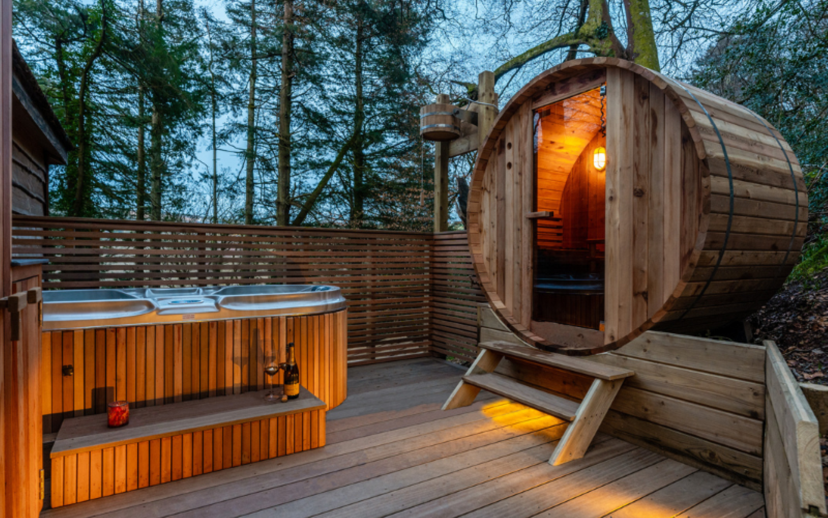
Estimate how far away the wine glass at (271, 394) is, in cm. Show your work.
Opposite edges: (273, 365), (273, 400)
True size ≈ 21.0 cm
Size in the image = 400 - 365 = 35 px
Focal length ≈ 430 px
Distance from the camera = focal length × true size / size in the image = 430 × 21.0 / 35 = 258.0 cm
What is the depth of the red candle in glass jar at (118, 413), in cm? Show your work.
Opposite edges: (118, 400), (118, 426)
True size ≈ 12.7 cm
Size in the image = 426 - 400 = 26 px
Distance from the camera = focal length × true size / size in the image = 430 × 12.7 / 26 = 210.0 cm
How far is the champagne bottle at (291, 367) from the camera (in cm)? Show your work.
Opposite edges: (291, 342), (291, 399)
True size ≈ 33.8 cm
Size in the image = 399 - 342 = 57 px
Distance from the camera = focal length × true size / size in the image = 430 × 33.8 / 57 = 255.0 cm
